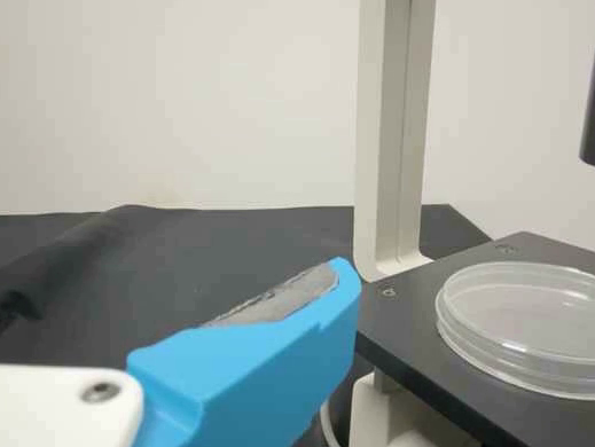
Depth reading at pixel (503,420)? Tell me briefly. Around 0.176 m.
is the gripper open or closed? can't tell, only one finger clearly shows
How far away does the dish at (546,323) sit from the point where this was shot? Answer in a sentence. I'd say 0.210 m.
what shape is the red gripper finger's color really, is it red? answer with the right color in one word blue
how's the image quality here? it's evenly lit but a bit soft and blurry.
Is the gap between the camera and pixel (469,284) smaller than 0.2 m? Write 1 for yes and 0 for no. 0
